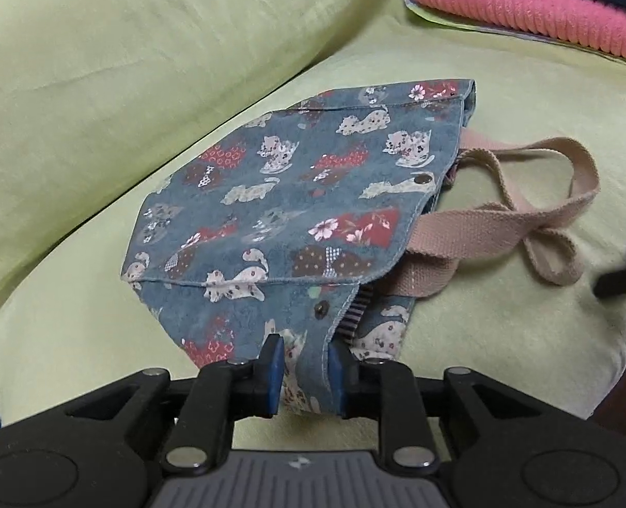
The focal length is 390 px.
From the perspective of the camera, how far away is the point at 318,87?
0.505 metres

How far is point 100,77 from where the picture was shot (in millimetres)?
431

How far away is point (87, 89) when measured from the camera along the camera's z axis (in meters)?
0.429

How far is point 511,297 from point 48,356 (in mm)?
406

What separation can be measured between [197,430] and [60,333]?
14.16 inches

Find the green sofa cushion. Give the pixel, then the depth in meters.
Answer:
[533, 321], 0.198 meters

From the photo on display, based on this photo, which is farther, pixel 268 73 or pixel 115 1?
pixel 268 73

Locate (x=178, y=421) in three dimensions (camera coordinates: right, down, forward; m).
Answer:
(-0.027, 0.035, 0.071)

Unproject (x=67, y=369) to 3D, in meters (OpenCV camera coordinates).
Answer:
(-0.224, 0.106, 0.292)

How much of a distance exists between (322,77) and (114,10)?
322mm

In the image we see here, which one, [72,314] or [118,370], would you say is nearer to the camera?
[118,370]

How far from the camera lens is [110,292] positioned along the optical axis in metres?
0.344

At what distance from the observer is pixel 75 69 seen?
1.341 ft

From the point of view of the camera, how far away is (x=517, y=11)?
0.375 m

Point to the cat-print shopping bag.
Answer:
(280,207)

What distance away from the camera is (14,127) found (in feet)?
1.308

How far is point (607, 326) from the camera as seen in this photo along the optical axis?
18.3 cm

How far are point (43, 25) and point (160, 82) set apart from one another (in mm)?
203

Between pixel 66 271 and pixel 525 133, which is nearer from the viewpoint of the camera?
pixel 525 133
